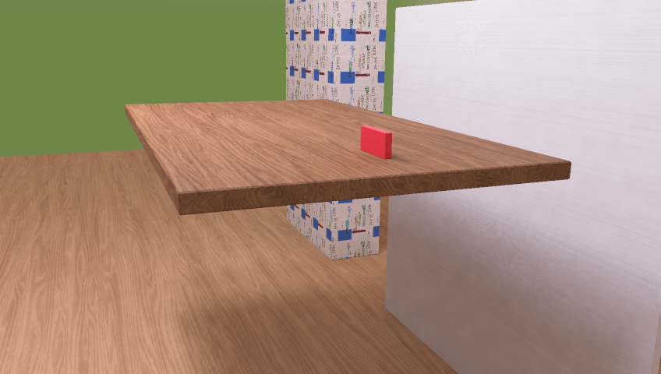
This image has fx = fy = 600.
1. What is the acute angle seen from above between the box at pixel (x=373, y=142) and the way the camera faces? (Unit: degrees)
approx. 23 degrees
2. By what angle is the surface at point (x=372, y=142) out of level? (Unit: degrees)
approx. 90 degrees
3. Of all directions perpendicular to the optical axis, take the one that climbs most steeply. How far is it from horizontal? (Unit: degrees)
approx. 76 degrees
